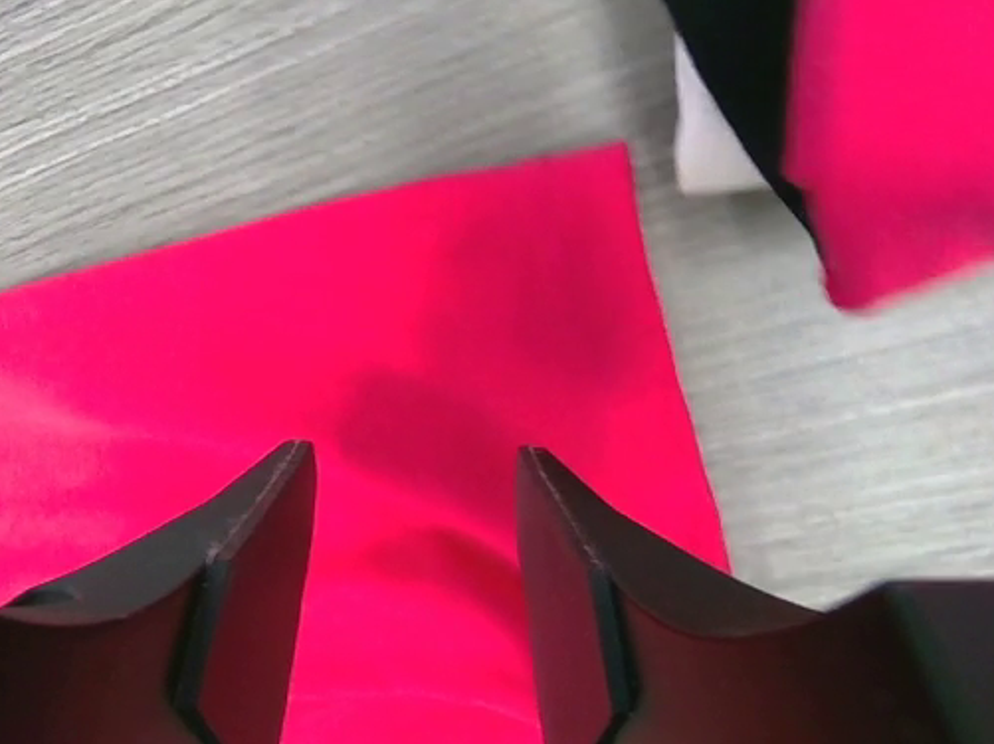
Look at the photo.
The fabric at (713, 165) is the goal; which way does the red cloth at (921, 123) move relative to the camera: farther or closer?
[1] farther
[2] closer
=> [1] farther
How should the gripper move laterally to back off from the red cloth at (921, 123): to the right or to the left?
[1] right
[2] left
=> [2] left
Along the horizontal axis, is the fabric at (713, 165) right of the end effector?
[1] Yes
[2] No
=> [1] Yes
